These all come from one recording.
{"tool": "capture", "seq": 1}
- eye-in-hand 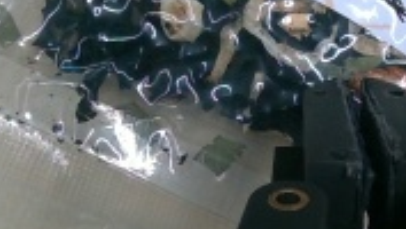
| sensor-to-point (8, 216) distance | 124 mm. |
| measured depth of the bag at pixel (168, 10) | 114 mm. |
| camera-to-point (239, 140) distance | 114 mm. |
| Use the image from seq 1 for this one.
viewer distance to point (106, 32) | 117 mm. |
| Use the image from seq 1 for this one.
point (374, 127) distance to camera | 79 mm. |
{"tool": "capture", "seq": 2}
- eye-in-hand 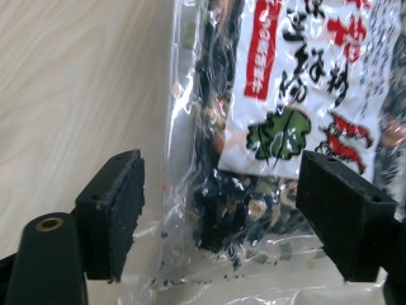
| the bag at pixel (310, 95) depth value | 135 mm. |
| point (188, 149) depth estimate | 126 mm. |
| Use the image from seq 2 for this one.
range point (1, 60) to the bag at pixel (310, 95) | 183 mm. |
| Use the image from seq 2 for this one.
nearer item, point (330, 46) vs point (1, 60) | Point (330, 46). |
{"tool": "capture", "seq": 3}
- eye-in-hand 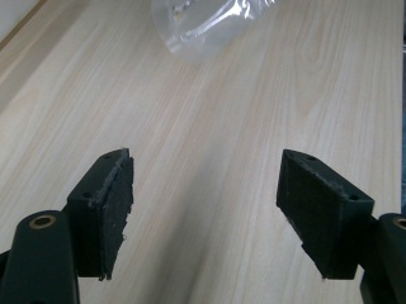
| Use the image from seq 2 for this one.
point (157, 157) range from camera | 168 mm. |
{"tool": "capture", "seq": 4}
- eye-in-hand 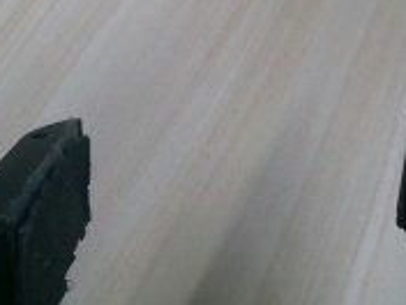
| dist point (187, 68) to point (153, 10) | 26 mm. |
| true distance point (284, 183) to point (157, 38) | 65 mm. |
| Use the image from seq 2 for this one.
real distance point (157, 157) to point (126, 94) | 48 mm. |
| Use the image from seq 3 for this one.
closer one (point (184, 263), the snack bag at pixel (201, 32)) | Point (184, 263). |
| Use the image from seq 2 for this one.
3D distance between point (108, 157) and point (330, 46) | 132 mm. |
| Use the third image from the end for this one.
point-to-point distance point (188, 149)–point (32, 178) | 89 mm. |
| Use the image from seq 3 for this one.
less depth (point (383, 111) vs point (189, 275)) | Point (189, 275). |
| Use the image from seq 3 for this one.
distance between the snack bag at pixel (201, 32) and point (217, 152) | 101 mm. |
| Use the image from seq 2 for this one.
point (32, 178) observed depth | 146 mm. |
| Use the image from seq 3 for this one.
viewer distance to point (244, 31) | 219 mm. |
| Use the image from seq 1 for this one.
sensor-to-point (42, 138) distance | 125 mm. |
